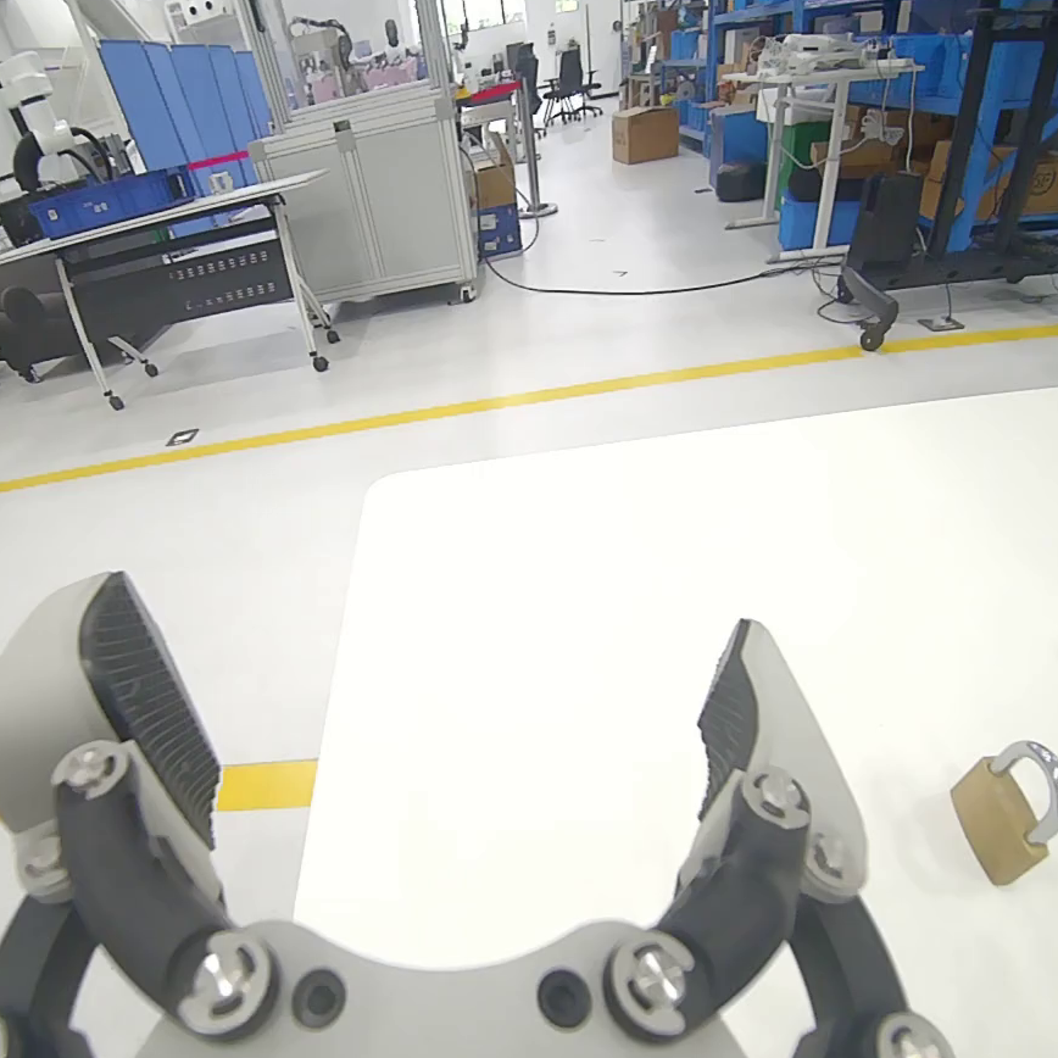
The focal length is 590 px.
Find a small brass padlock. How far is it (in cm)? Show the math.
Position in the image: (998, 822)
Opposite edges: (993, 757), (1044, 859)
Size in pixels = sqrt((1044 - 993)^2 + (859 - 757)^2) = 114 px
Actual size ≈ 4.2 cm
Depth = focal length * actual size / size in pixels = 590 * 4.2 / 114 = 21.7 cm
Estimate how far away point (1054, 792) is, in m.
0.204
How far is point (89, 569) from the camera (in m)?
1.777
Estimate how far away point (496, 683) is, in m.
0.353
